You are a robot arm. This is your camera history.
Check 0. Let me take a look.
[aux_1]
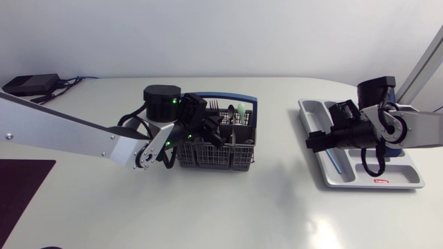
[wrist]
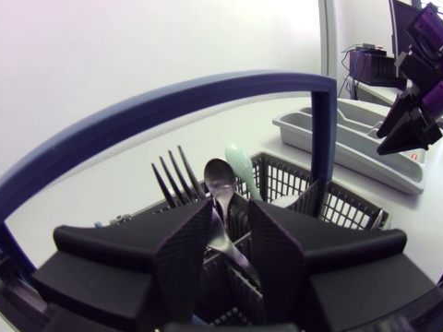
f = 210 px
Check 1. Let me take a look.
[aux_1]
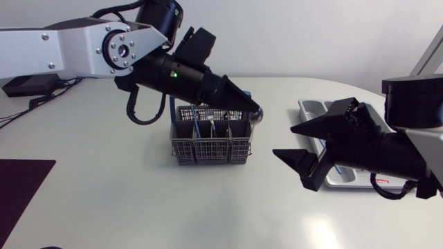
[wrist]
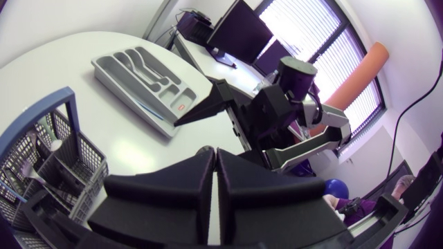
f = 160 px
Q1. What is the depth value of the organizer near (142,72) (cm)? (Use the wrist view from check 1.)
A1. 56.5 centimetres.

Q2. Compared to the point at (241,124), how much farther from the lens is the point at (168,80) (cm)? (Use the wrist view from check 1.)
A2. 34.9 centimetres.

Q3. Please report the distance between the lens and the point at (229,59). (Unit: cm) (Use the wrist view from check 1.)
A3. 162.4 centimetres.

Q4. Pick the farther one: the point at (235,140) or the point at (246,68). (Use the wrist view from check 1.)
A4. The point at (246,68).

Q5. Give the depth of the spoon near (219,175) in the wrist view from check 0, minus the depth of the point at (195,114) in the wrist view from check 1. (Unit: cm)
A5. -2.8 centimetres.

